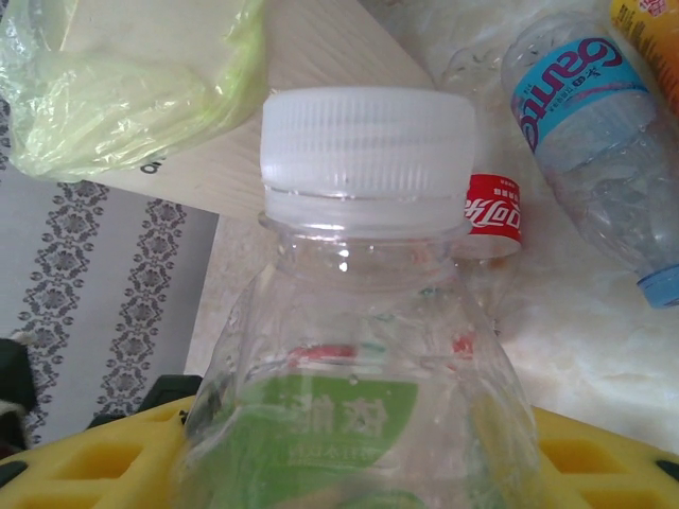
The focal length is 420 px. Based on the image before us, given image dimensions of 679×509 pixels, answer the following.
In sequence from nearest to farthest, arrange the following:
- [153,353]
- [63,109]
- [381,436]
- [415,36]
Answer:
[381,436], [63,109], [415,36], [153,353]

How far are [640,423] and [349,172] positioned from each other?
10.58 inches

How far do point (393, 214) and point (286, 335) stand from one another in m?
0.027

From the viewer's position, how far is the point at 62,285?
0.638 meters

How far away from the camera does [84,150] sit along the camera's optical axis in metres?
0.254

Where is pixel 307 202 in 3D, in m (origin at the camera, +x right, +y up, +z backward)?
(-0.005, 0.009, -0.069)

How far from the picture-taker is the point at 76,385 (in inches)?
25.65

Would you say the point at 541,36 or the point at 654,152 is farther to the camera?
the point at 541,36

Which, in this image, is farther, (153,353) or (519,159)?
(153,353)

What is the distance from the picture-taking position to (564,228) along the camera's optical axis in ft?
0.979

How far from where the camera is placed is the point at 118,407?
2.266ft

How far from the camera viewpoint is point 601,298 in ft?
0.889

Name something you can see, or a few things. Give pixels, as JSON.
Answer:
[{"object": "clear white-capped plastic bottle", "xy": [366, 138]}]

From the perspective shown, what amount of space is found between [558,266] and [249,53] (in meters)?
0.251

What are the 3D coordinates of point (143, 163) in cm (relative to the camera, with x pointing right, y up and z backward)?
(-13.1, 6.4, -27.7)

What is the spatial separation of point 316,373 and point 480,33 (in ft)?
1.405

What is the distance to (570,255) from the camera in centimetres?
29.1

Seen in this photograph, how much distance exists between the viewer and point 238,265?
643 mm
